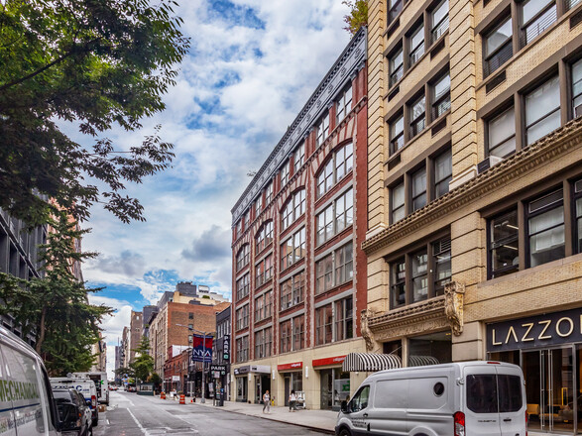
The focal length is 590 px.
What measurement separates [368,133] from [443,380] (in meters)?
21.0

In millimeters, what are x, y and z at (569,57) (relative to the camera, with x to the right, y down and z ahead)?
(8320, -4780, 17442)

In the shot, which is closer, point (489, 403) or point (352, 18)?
point (489, 403)

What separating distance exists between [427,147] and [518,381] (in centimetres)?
1413

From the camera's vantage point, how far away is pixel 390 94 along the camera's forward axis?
2975cm

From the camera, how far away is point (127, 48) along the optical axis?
445 inches

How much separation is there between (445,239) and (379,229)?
5830 mm

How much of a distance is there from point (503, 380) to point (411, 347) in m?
13.4

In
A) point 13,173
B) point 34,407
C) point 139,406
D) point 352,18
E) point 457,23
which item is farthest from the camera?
point 139,406

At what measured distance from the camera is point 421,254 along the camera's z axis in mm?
25554

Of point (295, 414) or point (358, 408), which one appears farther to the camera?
point (295, 414)

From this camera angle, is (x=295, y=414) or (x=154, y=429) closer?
(x=154, y=429)

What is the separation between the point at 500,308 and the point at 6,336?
55.4ft

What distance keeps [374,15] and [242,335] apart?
123ft

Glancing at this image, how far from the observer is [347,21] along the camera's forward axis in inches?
1535

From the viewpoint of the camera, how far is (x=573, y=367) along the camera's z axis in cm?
1618

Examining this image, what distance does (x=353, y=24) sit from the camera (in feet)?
123

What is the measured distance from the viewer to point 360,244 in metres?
32.0

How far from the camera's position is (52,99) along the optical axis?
11404 mm

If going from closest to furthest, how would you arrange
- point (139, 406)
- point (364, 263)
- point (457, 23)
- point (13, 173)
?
point (13, 173), point (457, 23), point (364, 263), point (139, 406)

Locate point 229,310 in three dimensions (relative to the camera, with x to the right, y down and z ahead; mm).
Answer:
(-7018, 10600, 67282)

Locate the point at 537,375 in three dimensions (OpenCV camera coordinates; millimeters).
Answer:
(7438, 4734, 17609)

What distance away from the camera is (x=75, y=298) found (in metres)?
35.4
